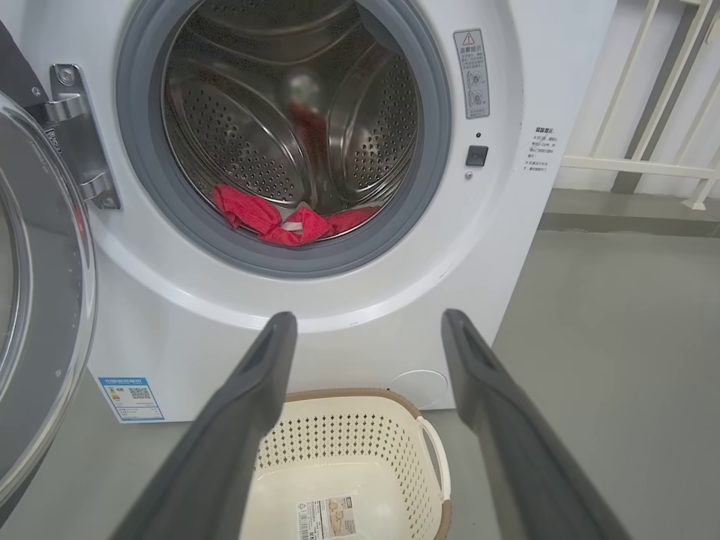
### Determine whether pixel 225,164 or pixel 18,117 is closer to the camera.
Pixel 18,117 is nearer.

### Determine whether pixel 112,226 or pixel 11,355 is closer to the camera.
Pixel 11,355 is nearer.

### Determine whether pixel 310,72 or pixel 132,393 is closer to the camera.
Pixel 132,393 is nearer.

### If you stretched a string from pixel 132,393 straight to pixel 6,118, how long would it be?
Approximately 46.2 cm.

